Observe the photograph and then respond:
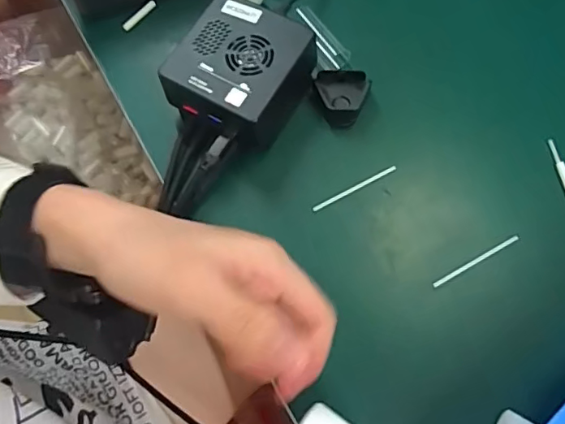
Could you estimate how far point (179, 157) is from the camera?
1.145ft

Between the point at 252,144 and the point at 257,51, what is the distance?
0.196 ft

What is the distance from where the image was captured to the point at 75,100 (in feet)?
3.340

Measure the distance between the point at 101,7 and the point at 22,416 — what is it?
276 mm

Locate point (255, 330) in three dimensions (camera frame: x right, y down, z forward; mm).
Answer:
(-10, 40, 191)

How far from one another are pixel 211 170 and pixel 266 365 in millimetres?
179

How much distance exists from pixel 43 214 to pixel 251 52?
6.21 inches

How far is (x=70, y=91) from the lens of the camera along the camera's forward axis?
1.012 m

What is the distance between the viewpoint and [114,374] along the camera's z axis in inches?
18.94

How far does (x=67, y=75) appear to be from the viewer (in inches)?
39.78

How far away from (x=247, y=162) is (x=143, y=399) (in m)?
0.260

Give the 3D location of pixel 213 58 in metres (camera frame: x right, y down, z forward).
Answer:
(-0.043, -0.096, 0.320)

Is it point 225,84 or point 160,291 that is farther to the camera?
point 225,84

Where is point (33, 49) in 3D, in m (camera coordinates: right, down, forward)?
(-0.344, -0.226, 0.714)

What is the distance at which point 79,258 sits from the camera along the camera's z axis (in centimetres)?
23.8

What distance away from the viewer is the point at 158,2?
0.390 metres

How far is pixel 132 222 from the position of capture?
230 millimetres

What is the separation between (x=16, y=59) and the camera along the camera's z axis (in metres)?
0.715

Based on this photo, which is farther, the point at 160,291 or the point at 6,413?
the point at 6,413

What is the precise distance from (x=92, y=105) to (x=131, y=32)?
26.57 inches
